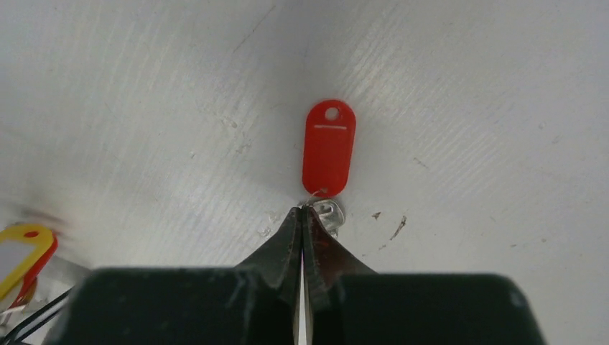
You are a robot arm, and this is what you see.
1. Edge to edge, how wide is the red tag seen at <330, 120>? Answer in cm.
2.2 centimeters.
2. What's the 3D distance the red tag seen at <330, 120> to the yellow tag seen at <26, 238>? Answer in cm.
16.3 centimeters.
